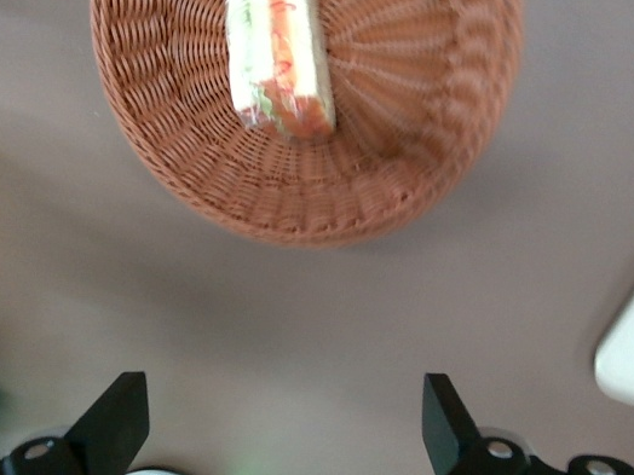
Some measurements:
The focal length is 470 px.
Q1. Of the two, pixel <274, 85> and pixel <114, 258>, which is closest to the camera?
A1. Pixel <274, 85>.

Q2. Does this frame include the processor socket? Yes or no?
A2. No.

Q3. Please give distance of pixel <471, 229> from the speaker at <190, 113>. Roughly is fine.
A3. Not visible.

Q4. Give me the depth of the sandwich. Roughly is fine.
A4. About 27 cm.

